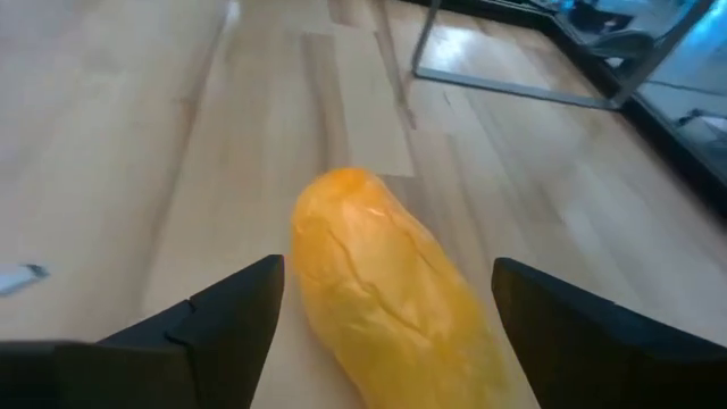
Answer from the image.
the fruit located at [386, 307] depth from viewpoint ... 12 cm
